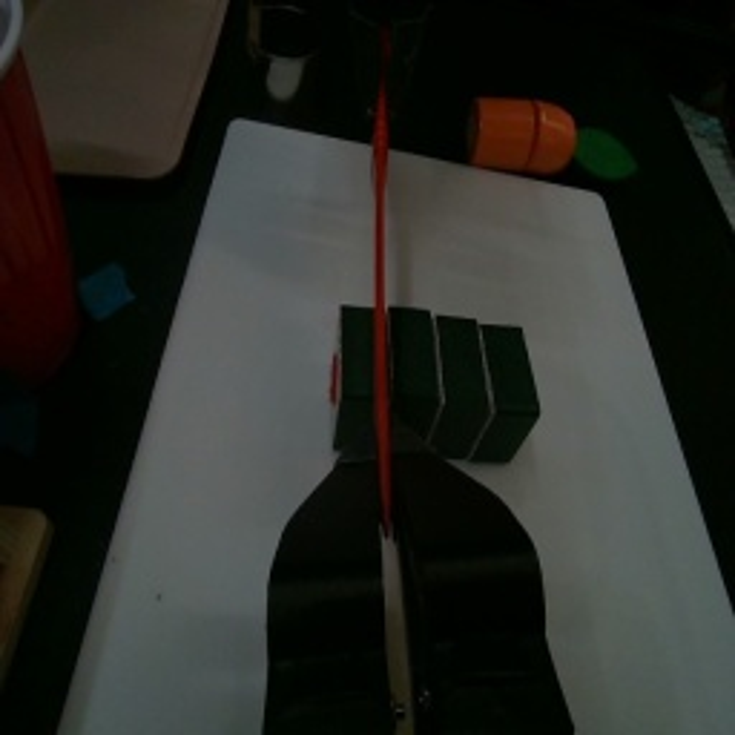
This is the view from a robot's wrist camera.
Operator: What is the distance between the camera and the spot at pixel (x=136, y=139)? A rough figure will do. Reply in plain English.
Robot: Somewhere near 0.28 metres.
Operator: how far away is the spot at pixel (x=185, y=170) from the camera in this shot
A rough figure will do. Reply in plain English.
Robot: 0.28 metres.
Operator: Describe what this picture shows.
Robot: A black gripper holds a thin red knife-like object over a row of dark green block pieces on a white board, with an orange toy with a green leaf-like end nearby.
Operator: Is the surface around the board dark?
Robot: Yes, the surface around the board is dark.
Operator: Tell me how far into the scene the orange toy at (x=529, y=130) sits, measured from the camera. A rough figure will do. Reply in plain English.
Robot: 0.31 metres or so.
